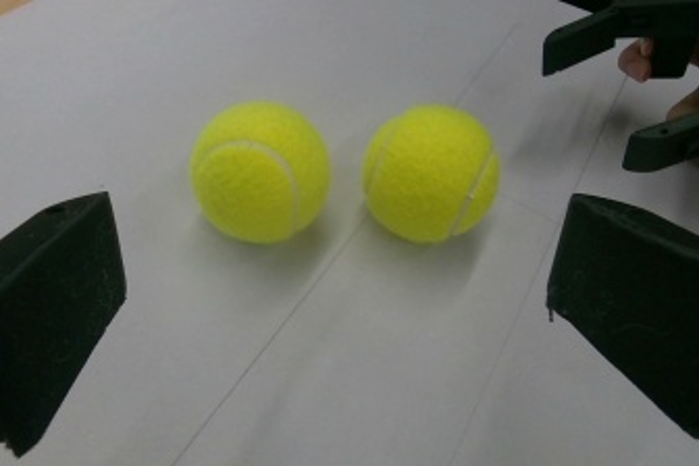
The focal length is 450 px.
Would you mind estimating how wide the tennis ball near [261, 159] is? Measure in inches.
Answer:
2.5in
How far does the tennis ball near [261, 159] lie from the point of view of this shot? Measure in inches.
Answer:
7.4in
